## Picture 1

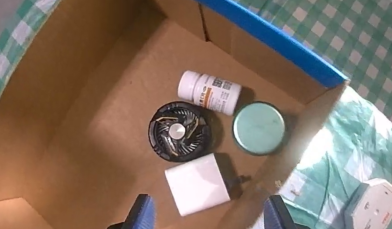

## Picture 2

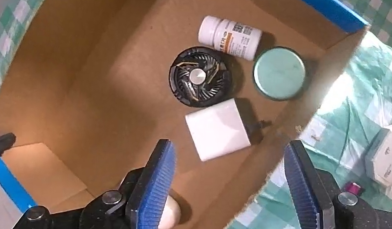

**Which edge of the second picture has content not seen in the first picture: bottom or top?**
bottom

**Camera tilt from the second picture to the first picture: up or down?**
up

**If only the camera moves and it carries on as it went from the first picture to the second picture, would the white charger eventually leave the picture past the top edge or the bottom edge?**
the top edge

